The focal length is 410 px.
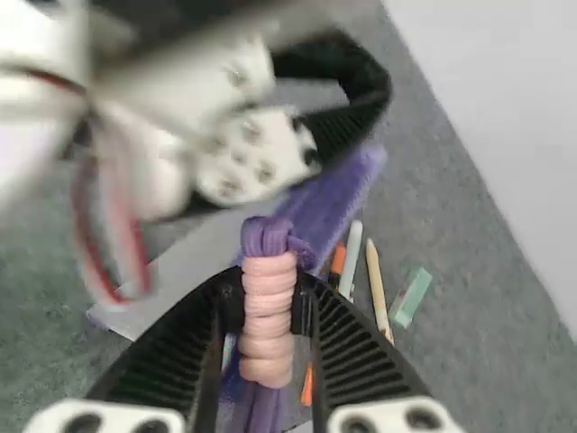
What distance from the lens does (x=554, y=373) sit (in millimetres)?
448

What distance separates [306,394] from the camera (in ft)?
1.106

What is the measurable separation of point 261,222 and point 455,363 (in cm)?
34.8

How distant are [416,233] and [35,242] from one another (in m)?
0.332

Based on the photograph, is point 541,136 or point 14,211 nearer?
point 14,211

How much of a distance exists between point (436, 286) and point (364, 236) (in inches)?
3.68

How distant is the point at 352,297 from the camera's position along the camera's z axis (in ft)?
1.224

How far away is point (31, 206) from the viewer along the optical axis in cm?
29.2

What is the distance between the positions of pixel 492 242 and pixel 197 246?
0.319 m

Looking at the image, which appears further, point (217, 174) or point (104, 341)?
point (104, 341)

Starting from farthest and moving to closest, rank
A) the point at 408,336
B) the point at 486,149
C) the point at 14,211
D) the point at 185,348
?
the point at 486,149
the point at 408,336
the point at 14,211
the point at 185,348

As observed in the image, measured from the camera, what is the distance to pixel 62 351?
283 mm

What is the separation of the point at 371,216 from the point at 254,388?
28.9cm

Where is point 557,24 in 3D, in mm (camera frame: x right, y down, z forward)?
(223, -165, 347)

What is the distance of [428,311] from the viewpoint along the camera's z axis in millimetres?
402

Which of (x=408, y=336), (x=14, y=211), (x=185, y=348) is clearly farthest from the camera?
(x=408, y=336)

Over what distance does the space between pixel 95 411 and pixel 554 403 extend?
51.3cm

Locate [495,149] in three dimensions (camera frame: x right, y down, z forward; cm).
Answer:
(21.2, -7.3, 43.8)

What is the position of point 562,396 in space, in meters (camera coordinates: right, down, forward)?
(0.291, 0.197, 0.446)

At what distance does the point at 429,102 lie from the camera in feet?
1.495

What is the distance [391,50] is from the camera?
0.451 m

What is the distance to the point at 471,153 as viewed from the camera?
461mm

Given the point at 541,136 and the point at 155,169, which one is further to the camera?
the point at 541,136
